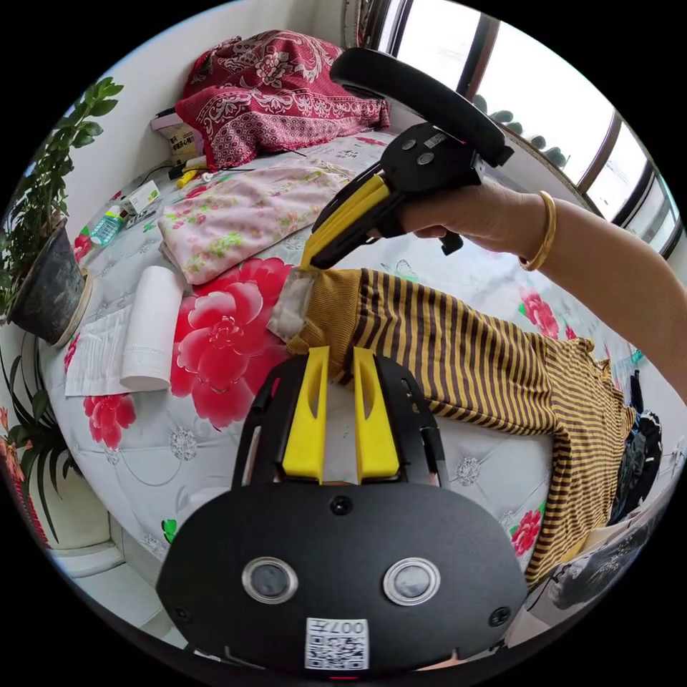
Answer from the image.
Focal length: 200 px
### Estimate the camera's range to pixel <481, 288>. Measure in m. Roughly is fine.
0.26

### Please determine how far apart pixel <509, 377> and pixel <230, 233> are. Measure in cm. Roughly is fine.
36

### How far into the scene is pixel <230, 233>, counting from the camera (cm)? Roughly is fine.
18

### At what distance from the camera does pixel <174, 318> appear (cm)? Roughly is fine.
16

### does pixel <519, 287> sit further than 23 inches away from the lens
No.

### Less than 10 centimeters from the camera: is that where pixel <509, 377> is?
No.

